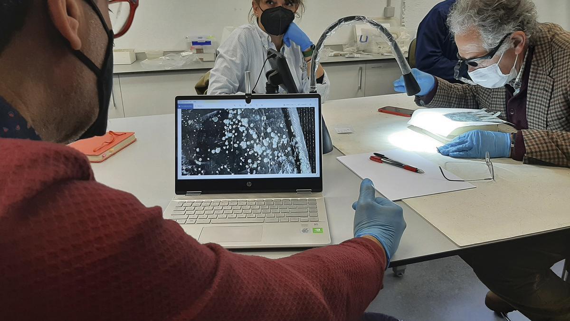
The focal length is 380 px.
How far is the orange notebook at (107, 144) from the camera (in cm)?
137.8
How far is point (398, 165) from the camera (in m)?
1.21
